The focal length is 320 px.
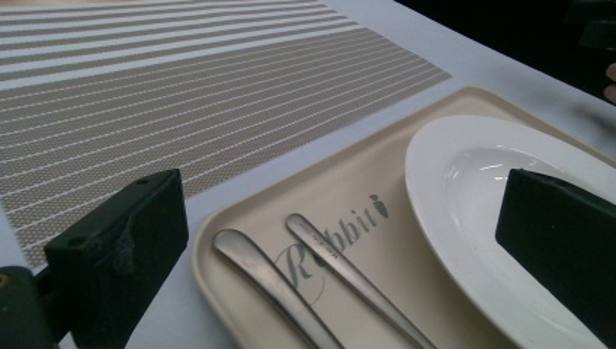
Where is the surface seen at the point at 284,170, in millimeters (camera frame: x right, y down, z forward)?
(-17, -3, 224)

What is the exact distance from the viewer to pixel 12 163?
0.180m

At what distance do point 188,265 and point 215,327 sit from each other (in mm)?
35

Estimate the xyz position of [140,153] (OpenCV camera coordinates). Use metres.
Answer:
(-0.110, -0.014, 0.206)

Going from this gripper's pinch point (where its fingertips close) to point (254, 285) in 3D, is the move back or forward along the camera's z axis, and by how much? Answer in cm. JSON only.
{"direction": "forward", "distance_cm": 4.4}

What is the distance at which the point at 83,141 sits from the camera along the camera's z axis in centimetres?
20.2

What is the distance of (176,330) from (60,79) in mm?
219

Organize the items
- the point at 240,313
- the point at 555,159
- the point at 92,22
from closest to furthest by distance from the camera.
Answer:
1. the point at 240,313
2. the point at 555,159
3. the point at 92,22

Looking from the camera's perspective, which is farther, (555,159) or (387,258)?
(555,159)

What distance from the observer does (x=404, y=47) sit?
45.0cm

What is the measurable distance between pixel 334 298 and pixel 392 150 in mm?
142

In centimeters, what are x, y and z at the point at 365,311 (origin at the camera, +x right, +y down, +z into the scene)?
(3.0, 7.1, 16.2)

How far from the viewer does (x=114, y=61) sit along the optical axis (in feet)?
0.889

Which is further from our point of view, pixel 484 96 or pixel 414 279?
pixel 484 96

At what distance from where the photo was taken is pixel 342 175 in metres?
0.228

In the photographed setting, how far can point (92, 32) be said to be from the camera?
297 mm

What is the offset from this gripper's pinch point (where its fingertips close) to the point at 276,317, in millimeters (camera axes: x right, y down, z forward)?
(-25, 66, 37)

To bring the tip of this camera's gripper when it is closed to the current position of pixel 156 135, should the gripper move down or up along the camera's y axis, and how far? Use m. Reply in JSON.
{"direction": "up", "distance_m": 0.029}

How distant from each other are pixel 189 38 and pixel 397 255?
297 mm

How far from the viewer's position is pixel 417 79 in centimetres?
38.4

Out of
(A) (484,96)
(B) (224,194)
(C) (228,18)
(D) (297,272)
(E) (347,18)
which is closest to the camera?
(D) (297,272)

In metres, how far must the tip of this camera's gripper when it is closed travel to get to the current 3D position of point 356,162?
0.134

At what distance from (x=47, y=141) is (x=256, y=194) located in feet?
0.450

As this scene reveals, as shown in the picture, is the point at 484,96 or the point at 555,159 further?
the point at 484,96

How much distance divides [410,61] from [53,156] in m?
0.396

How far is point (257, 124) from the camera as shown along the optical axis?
10.00 inches

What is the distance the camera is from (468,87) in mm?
363
